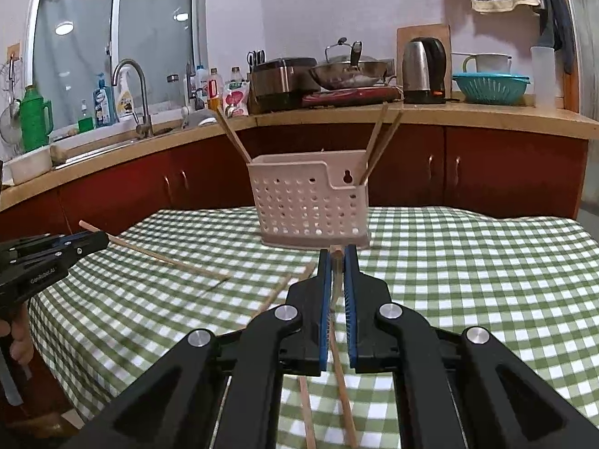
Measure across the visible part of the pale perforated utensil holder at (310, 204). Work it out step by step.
Real size ≈ 18.0 cm
Opposite edges: (255, 203), (367, 197)
Apparent size = √((367 − 255)² + (203 − 197)²) = 112 px
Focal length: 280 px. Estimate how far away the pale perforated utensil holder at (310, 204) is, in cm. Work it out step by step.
Depth = focal length × real size / apparent size = 280 × 18.0 / 112 = 45.0 cm
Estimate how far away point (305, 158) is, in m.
0.456
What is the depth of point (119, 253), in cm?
44.8
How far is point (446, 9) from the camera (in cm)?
98.5
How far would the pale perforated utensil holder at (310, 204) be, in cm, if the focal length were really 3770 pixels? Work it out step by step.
Depth = focal length × real size / apparent size = 3770 × 18.0 / 112 = 605.9 cm
